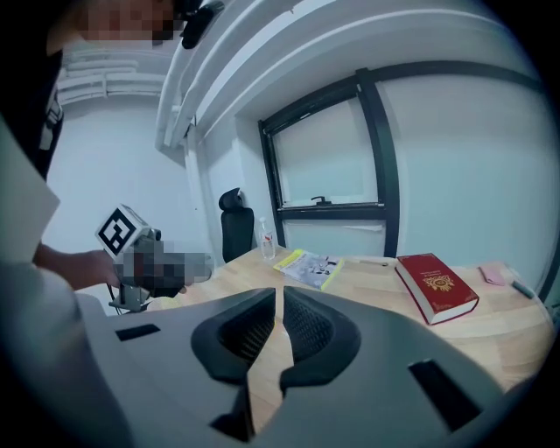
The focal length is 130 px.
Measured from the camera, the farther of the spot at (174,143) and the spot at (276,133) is the spot at (174,143).
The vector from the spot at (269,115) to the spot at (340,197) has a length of 950 mm.
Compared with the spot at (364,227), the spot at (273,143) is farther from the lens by 307 mm.
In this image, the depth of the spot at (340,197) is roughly 901 mm.
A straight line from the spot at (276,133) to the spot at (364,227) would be 1069 mm long.
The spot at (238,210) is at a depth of 1048 mm.
